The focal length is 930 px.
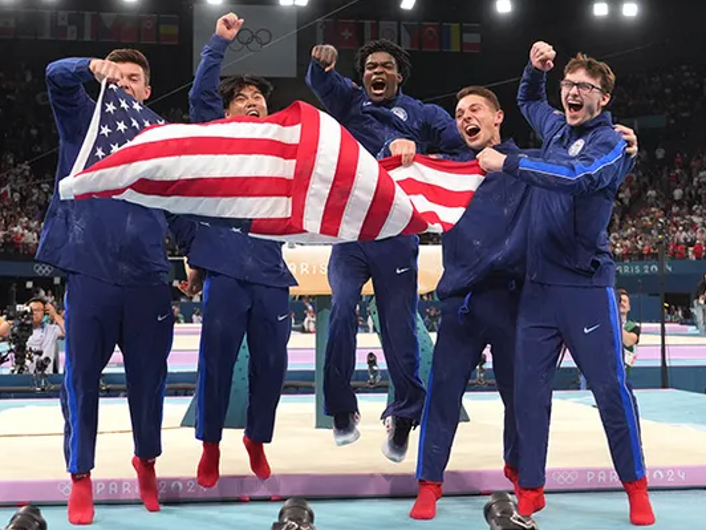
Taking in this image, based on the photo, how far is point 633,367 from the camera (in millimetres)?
13914

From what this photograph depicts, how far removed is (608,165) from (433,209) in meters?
0.87

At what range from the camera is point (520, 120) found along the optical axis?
3468cm

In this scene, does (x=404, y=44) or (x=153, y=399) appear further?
(x=404, y=44)

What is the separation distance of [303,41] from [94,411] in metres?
26.4

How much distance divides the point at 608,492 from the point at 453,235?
5.87 ft

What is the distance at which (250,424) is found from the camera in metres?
5.04

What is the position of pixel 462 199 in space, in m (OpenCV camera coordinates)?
(0.55, -0.33, 4.74)

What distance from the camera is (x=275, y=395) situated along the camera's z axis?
5.00 metres

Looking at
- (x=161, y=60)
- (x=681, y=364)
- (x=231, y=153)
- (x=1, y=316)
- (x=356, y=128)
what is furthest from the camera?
(x=161, y=60)

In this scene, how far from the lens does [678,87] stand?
3331 cm

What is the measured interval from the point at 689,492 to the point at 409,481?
155cm

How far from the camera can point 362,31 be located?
30.9 metres

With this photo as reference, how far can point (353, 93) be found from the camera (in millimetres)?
5248

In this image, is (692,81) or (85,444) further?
(692,81)

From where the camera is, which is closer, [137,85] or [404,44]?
[137,85]

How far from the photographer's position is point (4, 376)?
507 inches

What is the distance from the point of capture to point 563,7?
108 ft

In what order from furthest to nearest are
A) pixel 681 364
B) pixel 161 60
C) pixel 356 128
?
pixel 161 60 → pixel 681 364 → pixel 356 128

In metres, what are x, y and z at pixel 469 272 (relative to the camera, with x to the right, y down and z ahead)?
(0.57, 0.04, 4.65)

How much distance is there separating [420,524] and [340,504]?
0.61 meters

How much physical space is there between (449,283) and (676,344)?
14.4 metres

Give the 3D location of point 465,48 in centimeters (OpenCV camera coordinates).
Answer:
(392, -757, 3267)
